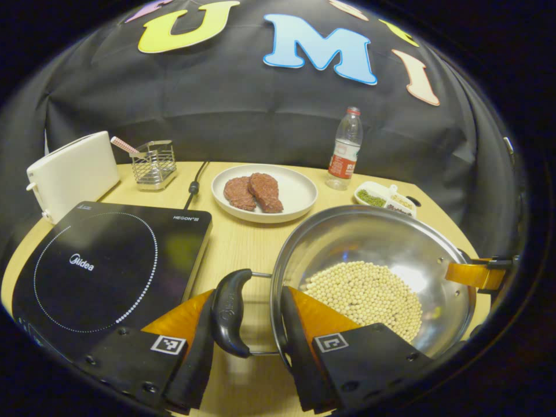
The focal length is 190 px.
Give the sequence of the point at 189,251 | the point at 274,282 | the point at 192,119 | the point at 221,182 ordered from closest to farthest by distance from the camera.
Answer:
the point at 274,282 < the point at 189,251 < the point at 221,182 < the point at 192,119

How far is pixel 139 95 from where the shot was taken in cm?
33.8

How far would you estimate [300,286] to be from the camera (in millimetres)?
187

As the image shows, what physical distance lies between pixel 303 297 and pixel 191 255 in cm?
12.0

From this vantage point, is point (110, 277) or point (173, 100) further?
point (173, 100)

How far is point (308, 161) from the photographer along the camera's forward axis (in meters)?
0.559

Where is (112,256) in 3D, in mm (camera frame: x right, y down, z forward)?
(-175, 60, 132)

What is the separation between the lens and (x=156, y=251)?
15.8cm

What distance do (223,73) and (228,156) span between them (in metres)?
0.295

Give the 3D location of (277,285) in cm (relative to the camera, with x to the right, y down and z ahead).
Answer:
(0.1, 6.6, 13.0)

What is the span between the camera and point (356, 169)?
0.576 metres

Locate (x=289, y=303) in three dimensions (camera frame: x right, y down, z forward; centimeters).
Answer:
(1.1, 7.3, 11.2)

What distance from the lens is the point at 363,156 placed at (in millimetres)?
550

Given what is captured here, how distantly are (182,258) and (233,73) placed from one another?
0.530 m

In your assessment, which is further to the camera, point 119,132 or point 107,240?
point 119,132

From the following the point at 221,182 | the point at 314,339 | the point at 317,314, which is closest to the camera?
the point at 314,339

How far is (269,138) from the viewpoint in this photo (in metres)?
0.505

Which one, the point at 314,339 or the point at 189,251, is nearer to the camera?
the point at 314,339

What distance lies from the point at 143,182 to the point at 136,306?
349 millimetres

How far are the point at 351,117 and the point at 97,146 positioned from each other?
1.960 ft

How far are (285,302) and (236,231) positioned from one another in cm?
18.9

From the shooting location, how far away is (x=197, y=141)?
1.561ft

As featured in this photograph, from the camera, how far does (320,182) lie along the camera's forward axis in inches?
18.79
